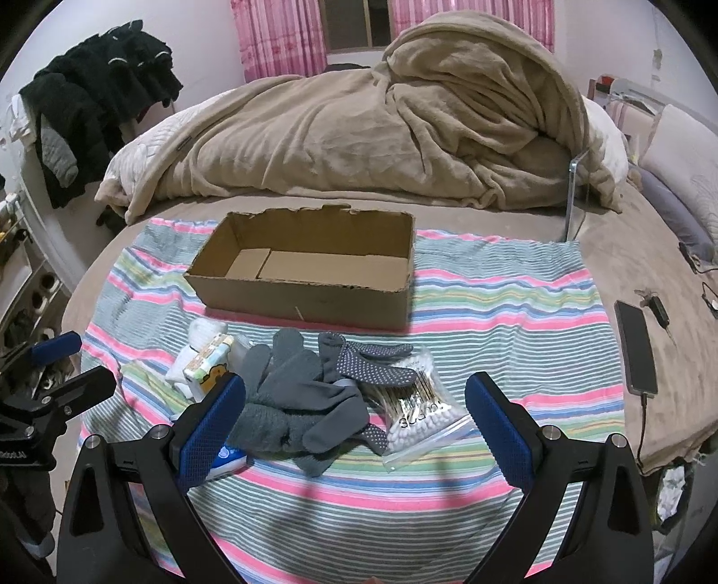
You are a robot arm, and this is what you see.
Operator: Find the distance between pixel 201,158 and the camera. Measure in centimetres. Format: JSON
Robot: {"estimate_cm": 51.8}
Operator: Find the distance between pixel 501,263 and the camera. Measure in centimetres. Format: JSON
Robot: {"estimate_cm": 34.7}
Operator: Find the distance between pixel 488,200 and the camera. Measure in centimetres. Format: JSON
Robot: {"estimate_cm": 46.6}
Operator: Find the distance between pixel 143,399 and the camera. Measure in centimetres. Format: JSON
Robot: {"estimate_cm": 21.4}
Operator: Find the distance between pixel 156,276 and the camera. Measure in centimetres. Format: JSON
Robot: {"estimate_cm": 41.0}
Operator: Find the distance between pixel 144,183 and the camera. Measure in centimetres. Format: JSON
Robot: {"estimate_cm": 51.0}
